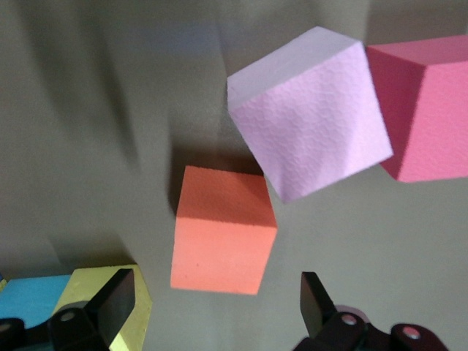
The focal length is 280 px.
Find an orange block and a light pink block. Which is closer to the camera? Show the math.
Orange block: at (227, 227), depth ≈ 16.3 cm
Light pink block: at (303, 105), depth ≈ 12.3 cm
Comparison: 12.3 < 16.3
Closer to the camera: light pink block
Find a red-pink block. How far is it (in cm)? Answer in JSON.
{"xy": [420, 77], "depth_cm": 12.4}
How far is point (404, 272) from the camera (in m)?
0.283
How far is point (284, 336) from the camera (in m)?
0.336
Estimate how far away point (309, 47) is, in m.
0.136
